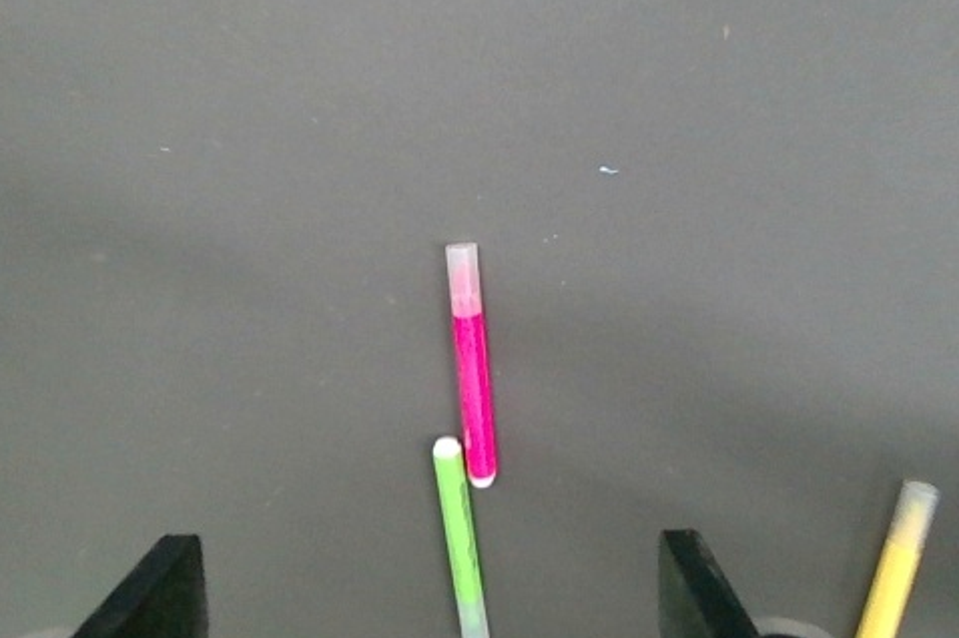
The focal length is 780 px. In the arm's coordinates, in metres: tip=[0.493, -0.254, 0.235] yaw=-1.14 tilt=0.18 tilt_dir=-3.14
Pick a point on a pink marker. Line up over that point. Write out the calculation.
Pink marker: pixel (462, 255)
Going straight down, the gripper lands at: (498, 293)
Error right in the image ≈ -0.017 m
Error up in the image ≈ 0.022 m
Image right, in the arm's axes = (cos(yaw), sin(yaw)) = (cos(-1.14), sin(-1.14)) = (0.418, -0.909)
Image up, in the arm's axes = (-sin(yaw), cos(yaw)) = (0.909, 0.418)
Move = error right × image right + error up × image up = -0.017 × (0.418, -0.909) + 0.022 × (0.909, 0.418) = (0.013, 0.025) m
Goal = tip + move = (0.493, -0.254) + (0.013, 0.025) = (0.506, -0.229) m
Length of the move = √(0.013² + 0.025²) = 0.028 m
Lined up before the move (within 0.02 m)? 0.028 ≥ 0.02, so no
